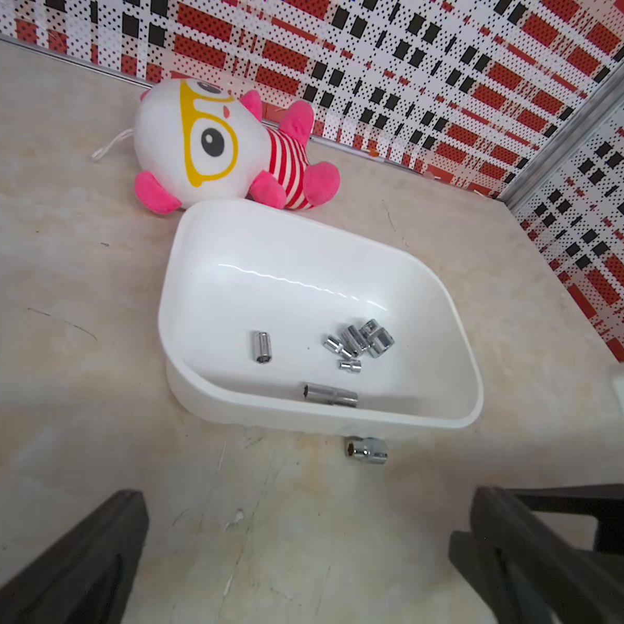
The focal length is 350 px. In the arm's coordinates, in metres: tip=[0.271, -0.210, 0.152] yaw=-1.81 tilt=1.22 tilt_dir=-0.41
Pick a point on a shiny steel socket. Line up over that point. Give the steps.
Shiny steel socket: at (327, 393)
Where the gripper would land: (201, 572)
Gap right in the picture ≈ 0.080 m
Gap up in the picture ≈ 0.116 m
Picture right, in the arm's axes = (cos(yaw), sin(yaw)) = (cos(-1.81), sin(-1.81)) = (-0.237, -0.972)
Picture up, in the arm's axes = (-sin(yaw), cos(yaw)) = (0.972, -0.237)
Move = gap right × picture right + gap up × picture up = 0.080 × (-0.237, -0.972) + 0.116 × (0.972, -0.237) = (0.094, -0.105) m
Goal = tip + move = (0.271, -0.210) + (0.094, -0.105) = (0.365, -0.315) m
Length of the move = √(0.094² + (-0.105)²) = 0.141 m
Lined up before moving (within 0.02 m)? 0.141 ≥ 0.02, so no
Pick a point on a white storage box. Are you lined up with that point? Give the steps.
White storage box: at (268, 271)
Where the gripper would land: (201, 572)
Gap right in the picture ≈ 0.019 m
Gap up in the picture ≈ 0.219 m
Picture right, in the arm's axes = (cos(yaw), sin(yaw)) = (cos(-1.81), sin(-1.81)) = (-0.237, -0.972)
Picture up, in the arm's axes = (-sin(yaw), cos(yaw)) = (0.972, -0.237)
Move = gap right × picture right + gap up × picture up = 0.019 × (-0.237, -0.972) + 0.219 × (0.972, -0.237) = (0.208, -0.070) m
Goal = tip + move = (0.271, -0.210) + (0.208, -0.070) = (0.479, -0.280) m
Length of the move = √(0.208² + (-0.070)²) = 0.219 m
Lined up (within 0.02 m)? 0.219 ≥ 0.02, so no
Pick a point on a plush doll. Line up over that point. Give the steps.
Plush doll: at (209, 152)
Where the gripper would land: (201, 572)
Gap right in the picture ≈ -0.059 m (as if seen from straight overhead; perspective puts the point's pixel right of the landing spot)
Gap up in the picture ≈ 0.268 m
Picture right, in the arm's axes = (cos(yaw), sin(yaw)) = (cos(-1.81), sin(-1.81)) = (-0.237, -0.972)
Picture up, in the arm's axes = (-sin(yaw), cos(yaw)) = (0.972, -0.237)
Move = gap right × picture right + gap up × picture up = -0.059 × (-0.237, -0.972) + 0.268 × (0.972, -0.237) = (0.274, -0.006) m
Goal = tip + move = (0.271, -0.210) + (0.274, -0.006) = (0.545, -0.216) m
Length of the move = √(0.274² + (-0.006)²) = 0.274 m
Lined up before moving (within 0.02 m)? 0.274 ≥ 0.02, so no
